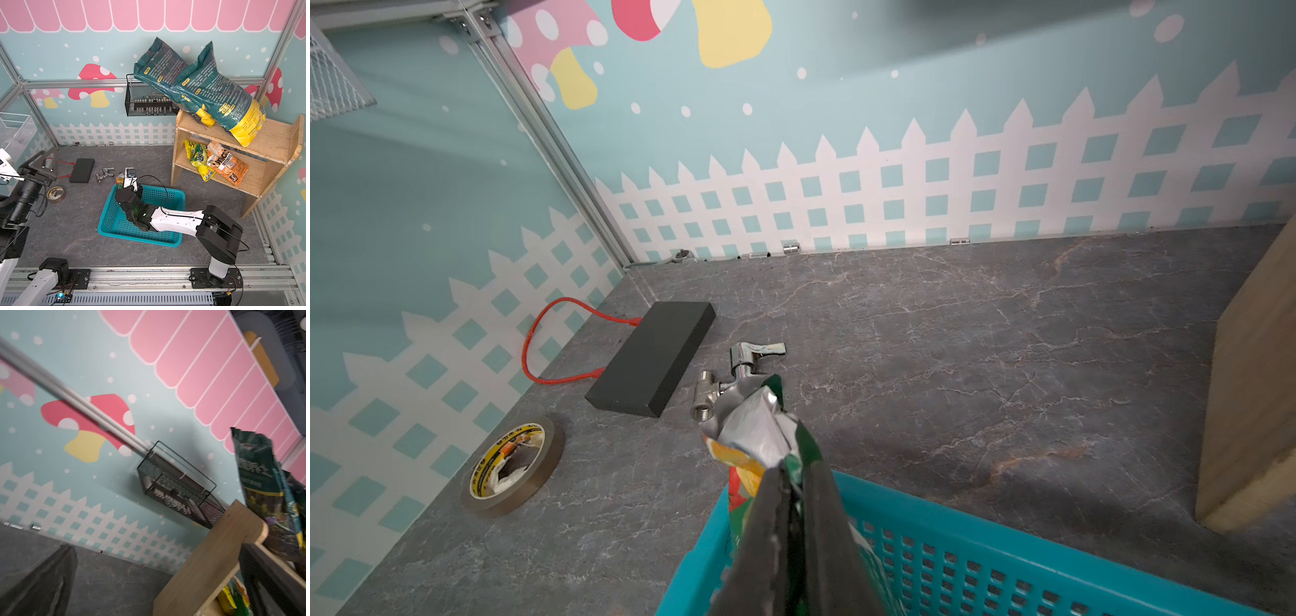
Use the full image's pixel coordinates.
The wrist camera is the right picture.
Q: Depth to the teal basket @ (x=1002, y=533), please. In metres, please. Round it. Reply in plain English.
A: Its depth is about 0.15 metres.
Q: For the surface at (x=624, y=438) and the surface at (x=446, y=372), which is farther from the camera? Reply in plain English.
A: I'd go with the surface at (x=446, y=372).
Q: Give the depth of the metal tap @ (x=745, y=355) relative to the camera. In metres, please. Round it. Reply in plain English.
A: It's roughly 0.40 metres from the lens.
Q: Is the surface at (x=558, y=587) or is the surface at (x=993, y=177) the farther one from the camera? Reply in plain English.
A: The surface at (x=993, y=177) is further away.
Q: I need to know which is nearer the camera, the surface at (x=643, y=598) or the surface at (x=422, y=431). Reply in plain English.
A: The surface at (x=643, y=598).
